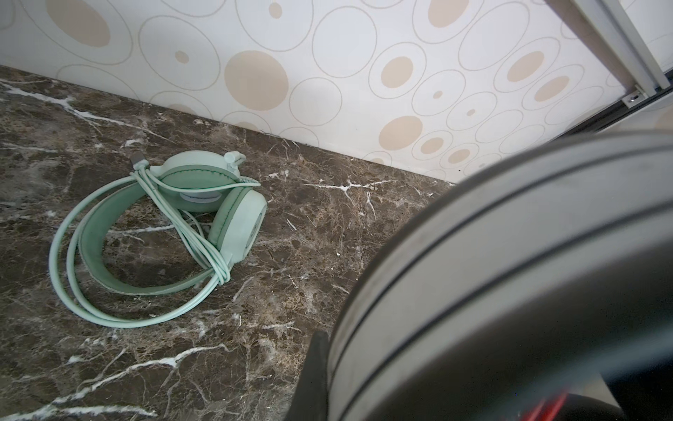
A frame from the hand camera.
Input: Depth reading at the spotted wall at (x=328, y=54)? Round it.
Output: about 38 cm
Input: what is distance of the mint-green headset at (x=237, y=218) to the camera
Round it.
Output: about 29 cm
Input: What is the distance between the camera and the point at (x=209, y=34)? Round it.
Output: about 34 cm
Input: How far is the point at (x=209, y=34) to the mint-green headset at (x=237, y=218)? Round it.
Output: about 26 cm
Input: Which sits further from the lens, the point at (x=176, y=348) or the point at (x=502, y=88)?
Output: the point at (x=502, y=88)
Input: I'd like the distance from the camera to the point at (x=83, y=283). Round it.
Output: about 27 cm
Input: Depth of the point at (x=307, y=47) from the viewer? Round it.
Output: about 37 cm
